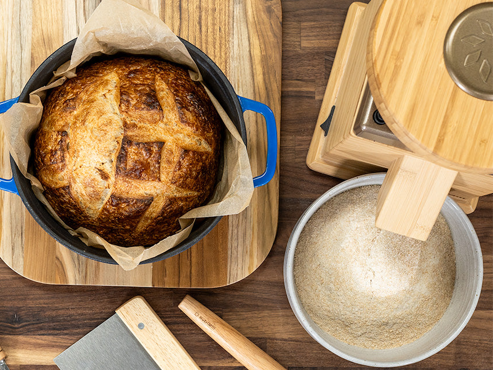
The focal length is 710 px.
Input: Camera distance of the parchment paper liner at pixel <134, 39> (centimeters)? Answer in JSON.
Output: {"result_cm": 64.9}
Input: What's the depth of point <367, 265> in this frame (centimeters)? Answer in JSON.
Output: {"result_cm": 71.3}
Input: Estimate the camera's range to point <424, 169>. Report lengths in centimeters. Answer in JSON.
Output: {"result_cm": 57.9}
